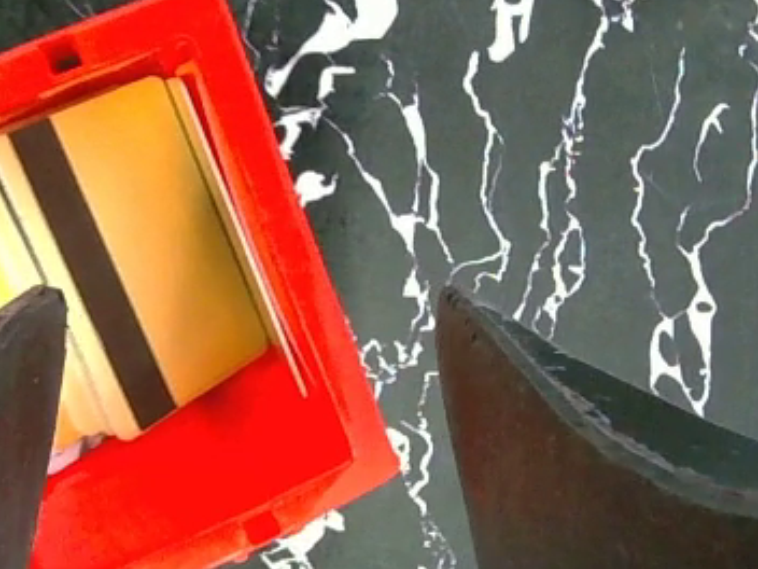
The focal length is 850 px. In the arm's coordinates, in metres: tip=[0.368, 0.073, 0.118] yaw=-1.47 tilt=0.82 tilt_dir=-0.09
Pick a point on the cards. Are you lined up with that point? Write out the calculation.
Cards: at (130, 238)
Going straight down, the gripper lands at: (195, 251)
Offset right in the picture ~ -0.019 m
Offset up in the picture ~ 0.005 m
Picture right, in the arm's axes = (cos(yaw), sin(yaw)) = (cos(-1.47), sin(-1.47)) = (0.101, -0.995)
Picture up, in the arm's axes = (-sin(yaw), cos(yaw)) = (0.995, 0.101)
Move = offset right * picture right + offset up * picture up = -0.019 * (0.101, -0.995) + 0.005 * (0.995, 0.101) = (0.003, 0.019) m
New position = tip + move = (0.368, 0.073) + (0.003, 0.019) = (0.371, 0.092) m
Distance to move = sqrt(0.003**2 + 0.019**2) = 0.019 m
Lined up (within 0.02 m)? 0.019 < 0.02, so yes
